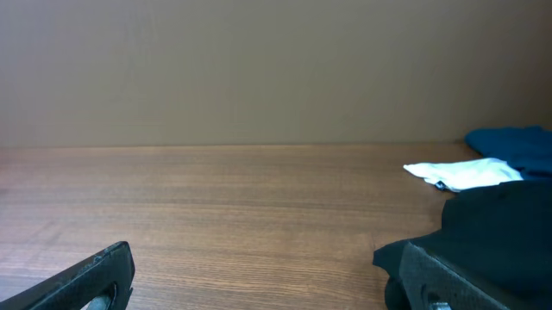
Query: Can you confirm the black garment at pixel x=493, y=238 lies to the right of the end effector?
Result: Yep
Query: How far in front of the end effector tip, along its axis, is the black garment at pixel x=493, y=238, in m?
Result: 0.154m
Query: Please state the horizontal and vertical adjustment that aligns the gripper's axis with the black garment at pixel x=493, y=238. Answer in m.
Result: Right: 0.227m, then down: 0.127m
